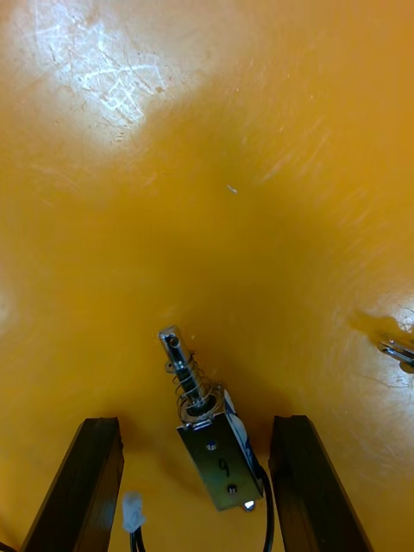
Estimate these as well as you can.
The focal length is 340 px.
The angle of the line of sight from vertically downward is 17°.
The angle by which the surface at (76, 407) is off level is 0°.
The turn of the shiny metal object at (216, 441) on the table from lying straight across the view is 67°.
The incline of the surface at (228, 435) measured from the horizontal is 3°.
